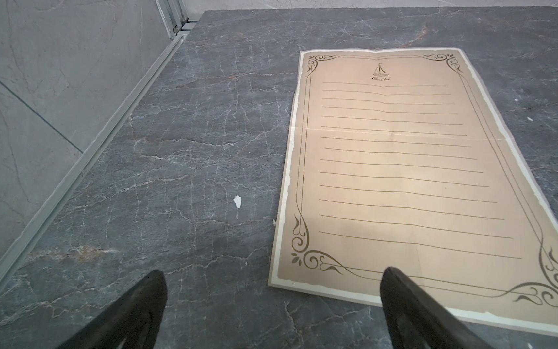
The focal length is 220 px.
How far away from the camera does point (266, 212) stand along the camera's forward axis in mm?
171

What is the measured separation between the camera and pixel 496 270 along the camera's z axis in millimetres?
142

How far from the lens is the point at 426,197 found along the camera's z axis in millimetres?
169

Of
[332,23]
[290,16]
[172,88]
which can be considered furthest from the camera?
[290,16]

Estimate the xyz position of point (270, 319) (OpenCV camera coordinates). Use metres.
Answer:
(-0.006, 0.080, 0.136)

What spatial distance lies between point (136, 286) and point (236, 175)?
0.371 ft

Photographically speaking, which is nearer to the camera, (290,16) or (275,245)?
(275,245)

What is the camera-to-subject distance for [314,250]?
0.506 feet

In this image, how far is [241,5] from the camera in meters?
0.379

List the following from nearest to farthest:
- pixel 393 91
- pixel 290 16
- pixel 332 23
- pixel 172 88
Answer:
pixel 393 91
pixel 172 88
pixel 332 23
pixel 290 16

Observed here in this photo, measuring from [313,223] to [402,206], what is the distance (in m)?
0.068

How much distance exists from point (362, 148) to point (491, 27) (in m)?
0.272

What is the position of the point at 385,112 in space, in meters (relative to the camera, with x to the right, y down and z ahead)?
(0.105, -0.058, 0.216)

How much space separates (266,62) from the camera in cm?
27.4

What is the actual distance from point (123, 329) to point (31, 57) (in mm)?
298

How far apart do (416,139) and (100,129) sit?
0.384 meters

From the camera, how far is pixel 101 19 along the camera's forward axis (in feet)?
0.909

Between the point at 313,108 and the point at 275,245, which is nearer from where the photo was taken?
the point at 275,245

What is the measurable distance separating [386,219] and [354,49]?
0.213 meters

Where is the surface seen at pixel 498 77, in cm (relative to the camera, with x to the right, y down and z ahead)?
(23.3, -9.7, 23.3)

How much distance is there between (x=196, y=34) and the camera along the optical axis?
326 millimetres

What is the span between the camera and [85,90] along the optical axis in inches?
10.54

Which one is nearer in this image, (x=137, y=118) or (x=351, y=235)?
(x=351, y=235)
